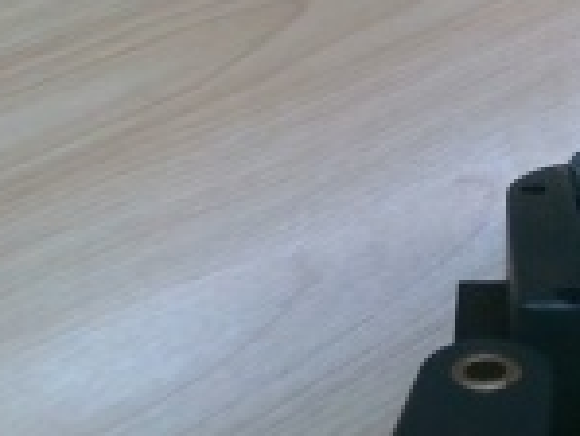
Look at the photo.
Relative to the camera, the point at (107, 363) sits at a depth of 18 cm.
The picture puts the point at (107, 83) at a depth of 21 cm.
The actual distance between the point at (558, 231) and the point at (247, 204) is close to 10 cm.
